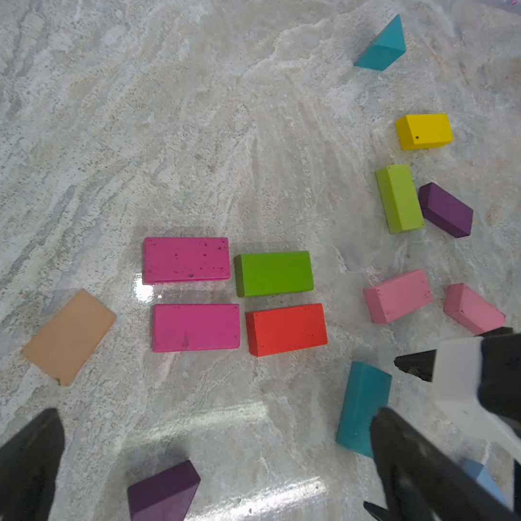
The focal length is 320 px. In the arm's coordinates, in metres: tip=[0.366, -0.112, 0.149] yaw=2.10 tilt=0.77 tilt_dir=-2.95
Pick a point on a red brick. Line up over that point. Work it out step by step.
Red brick: pixel (285, 329)
Spot straight below the gripper: (158, 367)
Offset right in the image ≈ 0.091 m
Offset up in the image ≈ 0.022 m
Image right, in the arm's axes = (cos(yaw), sin(yaw)) = (cos(2.10), sin(2.10)) = (-0.505, 0.863)
Image up, in the arm's axes = (-sin(yaw), cos(yaw)) = (-0.863, -0.505)
Move = offset right × image right + offset up × image up = 0.091 × (-0.505, 0.863) + 0.022 × (-0.863, -0.505) = (-0.065, 0.067) m
New position = tip + move = (0.366, -0.112) + (-0.065, 0.067) = (0.301, -0.045) m
Length of the move = √((-0.065)² + 0.067²) = 0.093 m
Lined up before moving (within 0.02 m)? 0.093 ≥ 0.02, so no
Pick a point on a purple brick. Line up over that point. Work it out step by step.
Purple brick: pixel (446, 209)
Spot straight below the gripper: (158, 367)
Offset right in the image ≈ 0.278 m
Offset up in the image ≈ 0.129 m
Image right, in the arm's axes = (cos(yaw), sin(yaw)) = (cos(2.10), sin(2.10)) = (-0.505, 0.863)
Image up, in the arm's axes = (-sin(yaw), cos(yaw)) = (-0.863, -0.505)
Move = offset right × image right + offset up × image up = 0.278 × (-0.505, 0.863) + 0.129 × (-0.863, -0.505) = (-0.252, 0.175) m
New position = tip + move = (0.366, -0.112) + (-0.252, 0.175) = (0.114, 0.063) m
Length of the move = √((-0.252)² + 0.175²) = 0.307 m
Lined up before moving (within 0.02 m)? 0.307 ≥ 0.02, so no
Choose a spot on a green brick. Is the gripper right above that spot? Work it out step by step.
Green brick: pixel (272, 273)
Spot straight below the gripper: (158, 367)
Offset right in the image ≈ 0.081 m
Offset up in the image ≈ 0.061 m
Image right, in the arm's axes = (cos(yaw), sin(yaw)) = (cos(2.10), sin(2.10)) = (-0.505, 0.863)
Image up, in the arm's axes = (-sin(yaw), cos(yaw)) = (-0.863, -0.505)
Move = offset right × image right + offset up × image up = 0.081 × (-0.505, 0.863) + 0.061 × (-0.863, -0.505) = (-0.094, 0.039) m
New position = tip + move = (0.366, -0.112) + (-0.094, 0.039) = (0.272, -0.073) m
Length of the move = √((-0.094)² + 0.039²) = 0.102 m
Lined up (within 0.02 m)? 0.102 ≥ 0.02, so no
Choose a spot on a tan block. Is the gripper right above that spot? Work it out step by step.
Tan block: pixel (68, 336)
Spot straight below the gripper: (158, 367)
Offset right in the image ≈ -0.055 m
Offset up in the image ≈ 0.021 m
Image right, in the arm's axes = (cos(yaw), sin(yaw)) = (cos(2.10), sin(2.10)) = (-0.505, 0.863)
Image up, in the arm's axes = (-sin(yaw), cos(yaw)) = (-0.863, -0.505)
Move = offset right × image right + offset up × image up = -0.055 × (-0.505, 0.863) + 0.021 × (-0.863, -0.505) = (0.010, -0.058) m
New position = tip + move = (0.366, -0.112) + (0.010, -0.058) = (0.376, -0.170) m
Length of the move = √(0.010² + (-0.058)²) = 0.059 m
Lined up (within 0.02 m)? 0.059 ≥ 0.02, so no
